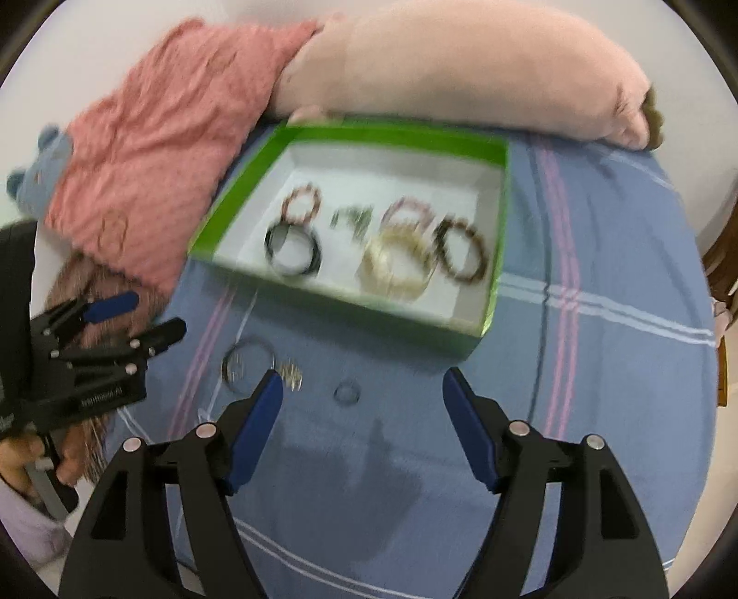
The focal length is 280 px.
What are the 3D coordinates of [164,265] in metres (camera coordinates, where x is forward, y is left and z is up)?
(0.290, 0.251, 0.044)

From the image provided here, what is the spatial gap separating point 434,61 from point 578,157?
254 mm

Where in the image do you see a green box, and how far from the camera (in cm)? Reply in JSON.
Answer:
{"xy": [240, 208], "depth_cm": 29.2}

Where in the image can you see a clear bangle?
(247, 369)

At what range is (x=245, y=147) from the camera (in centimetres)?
41.5

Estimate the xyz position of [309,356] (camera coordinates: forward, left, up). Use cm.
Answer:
(25.2, 5.0, -5.1)

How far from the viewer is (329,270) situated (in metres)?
0.283

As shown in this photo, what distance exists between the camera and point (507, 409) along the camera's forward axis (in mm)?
201

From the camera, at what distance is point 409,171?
30.8cm

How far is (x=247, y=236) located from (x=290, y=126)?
5.94 inches

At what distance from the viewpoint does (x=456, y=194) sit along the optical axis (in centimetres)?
29.5

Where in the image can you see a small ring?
(347,394)

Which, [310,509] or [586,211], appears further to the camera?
[586,211]

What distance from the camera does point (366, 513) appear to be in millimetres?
186

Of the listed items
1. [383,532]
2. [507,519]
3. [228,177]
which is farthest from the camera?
[228,177]

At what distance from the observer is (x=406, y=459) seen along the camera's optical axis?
0.201 meters

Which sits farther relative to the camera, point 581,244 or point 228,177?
point 228,177

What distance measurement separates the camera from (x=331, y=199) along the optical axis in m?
0.324

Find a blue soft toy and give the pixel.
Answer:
(39, 161)

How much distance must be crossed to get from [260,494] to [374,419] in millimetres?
131

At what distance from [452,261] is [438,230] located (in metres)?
0.037
